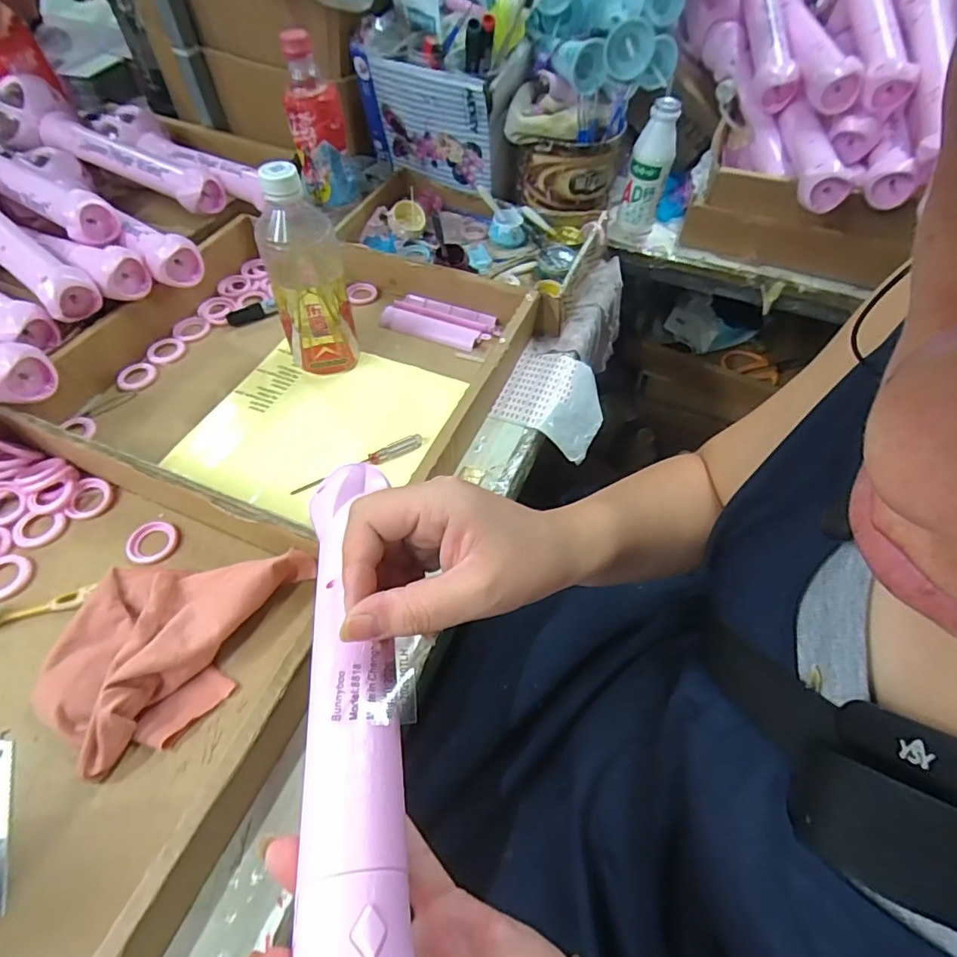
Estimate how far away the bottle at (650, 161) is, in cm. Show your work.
Edge pixels: (670, 96), (627, 242)
Physical size across the view ≈ 19.3 cm
Size in the image = √((670 - 627)² + (242 - 96)²) = 152 px
Focal length ≈ 530 px
Depth = focal length × physical size / size in the image = 530 × 19.3 / 152 = 67.3 cm
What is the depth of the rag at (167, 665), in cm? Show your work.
Edge pixels: (247, 561), (91, 780)
Physical size across the view ≈ 18.7 cm
Size in the image = √((247 - 91)² + (780 - 561)²) = 269 px
Depth = focal length × physical size / size in the image = 530 × 18.7 / 269 = 36.8 cm
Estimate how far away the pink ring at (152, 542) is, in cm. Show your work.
Edge pixels: (125, 542), (180, 542)
Physical size across the view ≈ 4.4 cm
Size in the image = 180 - 125 = 55 px
Depth = focal length × physical size / size in the image = 530 × 4.4 / 55 = 42.4 cm
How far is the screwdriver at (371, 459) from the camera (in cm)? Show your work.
Edge pixels: (292, 495), (422, 437)
Physical size across the view ≈ 12.7 cm
Size in the image = √((422 - 292)² + (495 - 437)²) = 142 px
Depth = focal length × physical size / size in the image = 530 × 12.7 / 142 = 47.4 cm
